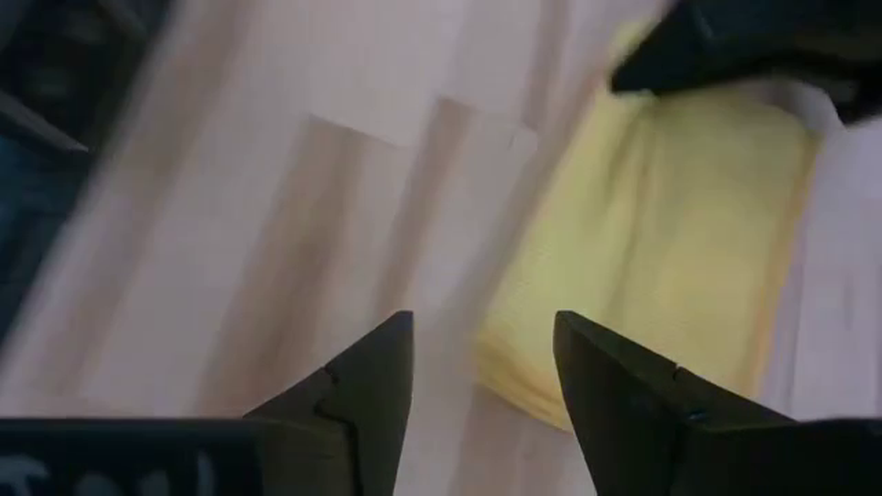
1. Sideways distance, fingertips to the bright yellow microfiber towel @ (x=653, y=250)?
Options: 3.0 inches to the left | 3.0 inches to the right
3.0 inches to the right
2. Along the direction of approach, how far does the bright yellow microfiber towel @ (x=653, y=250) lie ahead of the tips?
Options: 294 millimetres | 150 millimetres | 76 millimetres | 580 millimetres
76 millimetres
